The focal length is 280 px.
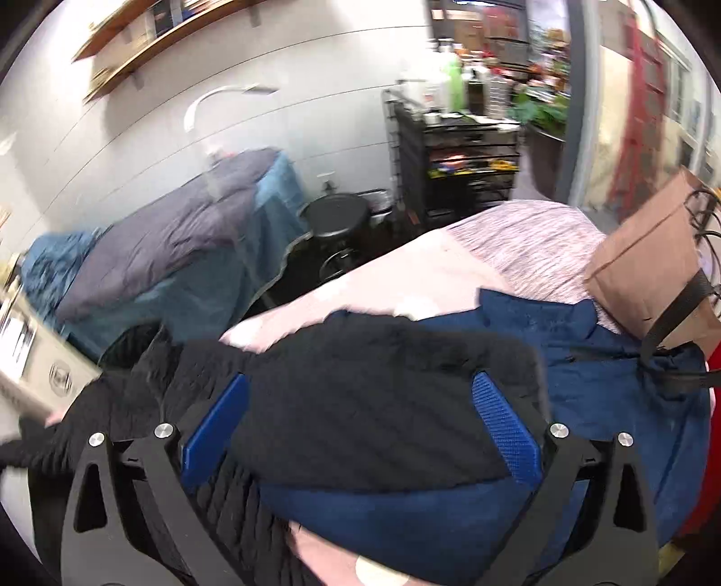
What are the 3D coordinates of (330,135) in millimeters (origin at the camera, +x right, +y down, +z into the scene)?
(-126, -758, 1158)

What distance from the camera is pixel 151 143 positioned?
39.65 inches

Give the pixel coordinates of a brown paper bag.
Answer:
(649, 275)

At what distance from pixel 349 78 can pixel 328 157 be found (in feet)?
1.363

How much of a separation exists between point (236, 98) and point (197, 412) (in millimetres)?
1378

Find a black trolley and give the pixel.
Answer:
(455, 171)

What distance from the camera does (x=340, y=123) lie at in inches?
43.71

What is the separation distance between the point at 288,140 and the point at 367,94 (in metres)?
0.430

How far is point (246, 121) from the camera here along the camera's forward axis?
1.050 metres

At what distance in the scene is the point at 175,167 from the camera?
1151mm

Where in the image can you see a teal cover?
(189,275)

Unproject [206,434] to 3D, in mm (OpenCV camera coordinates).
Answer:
(-50, 46, 75)

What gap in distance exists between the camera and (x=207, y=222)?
796mm

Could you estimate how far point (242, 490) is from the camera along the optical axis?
246mm

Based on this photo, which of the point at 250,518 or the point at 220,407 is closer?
the point at 220,407

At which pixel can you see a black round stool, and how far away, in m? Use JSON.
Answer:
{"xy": [333, 216], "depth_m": 1.134}

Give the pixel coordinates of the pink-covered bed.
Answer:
[405,288]

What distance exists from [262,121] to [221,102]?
23.4 centimetres

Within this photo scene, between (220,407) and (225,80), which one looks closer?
(220,407)

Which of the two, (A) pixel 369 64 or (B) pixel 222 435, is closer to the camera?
(B) pixel 222 435

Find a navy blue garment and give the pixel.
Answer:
[586,360]

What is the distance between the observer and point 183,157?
3.675 ft

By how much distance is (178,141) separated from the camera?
104.6 cm
